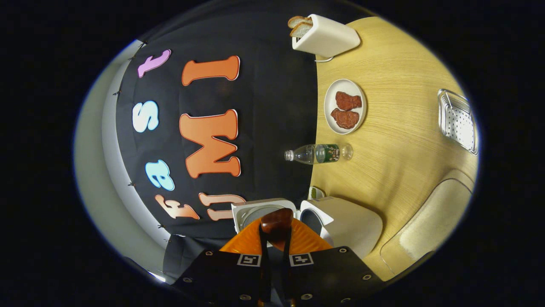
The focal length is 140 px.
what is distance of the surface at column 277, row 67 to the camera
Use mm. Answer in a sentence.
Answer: The surface at column 277, row 67 has a depth from the camera of 527 mm.
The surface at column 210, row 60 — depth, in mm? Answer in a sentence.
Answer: The camera is separated from the surface at column 210, row 60 by 453 mm.
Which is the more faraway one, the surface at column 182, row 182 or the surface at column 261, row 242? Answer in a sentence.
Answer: Of the two, the surface at column 182, row 182 and the surface at column 261, row 242, the farther is the surface at column 182, row 182.
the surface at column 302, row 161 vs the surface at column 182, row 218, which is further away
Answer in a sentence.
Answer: Comparing the surface at column 302, row 161 with the surface at column 182, row 218, the object at greater depth is the surface at column 182, row 218.
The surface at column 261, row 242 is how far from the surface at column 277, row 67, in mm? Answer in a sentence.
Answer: As the crow flies, the surface at column 277, row 67 to the surface at column 261, row 242 is 714 mm.
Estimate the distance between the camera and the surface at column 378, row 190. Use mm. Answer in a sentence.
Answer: Looking through the camera, the surface at column 378, row 190 is about 288 mm away.
